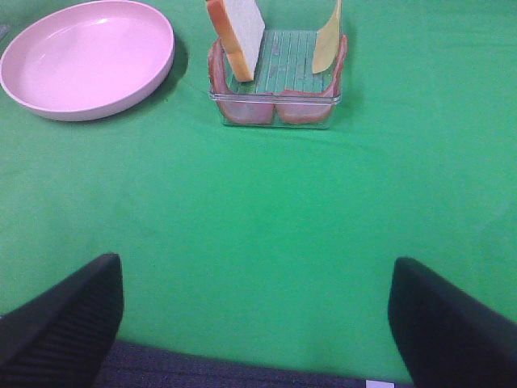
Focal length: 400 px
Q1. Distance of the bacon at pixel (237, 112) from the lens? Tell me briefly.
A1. The bacon at pixel (237, 112) lies at roughly 420 millimeters from the camera.

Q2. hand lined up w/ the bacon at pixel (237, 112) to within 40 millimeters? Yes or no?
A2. Yes

